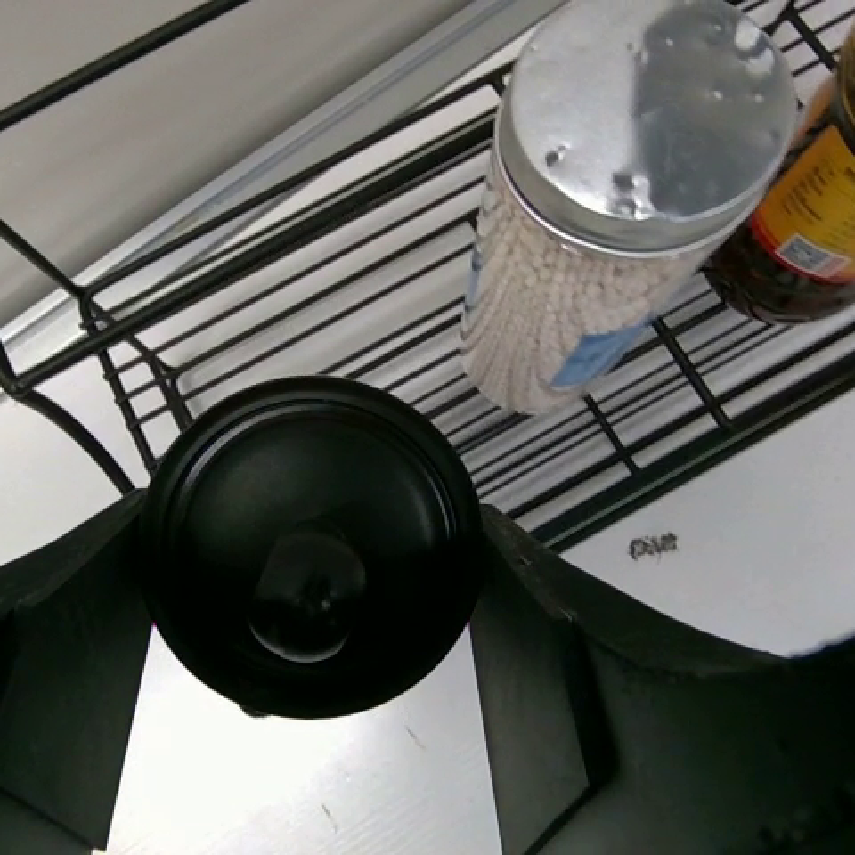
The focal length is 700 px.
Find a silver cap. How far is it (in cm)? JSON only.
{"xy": [649, 111], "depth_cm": 14.0}
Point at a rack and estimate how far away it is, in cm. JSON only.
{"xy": [344, 268], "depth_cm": 45.2}
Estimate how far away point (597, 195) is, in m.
0.14
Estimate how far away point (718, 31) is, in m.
0.14
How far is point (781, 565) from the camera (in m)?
0.39
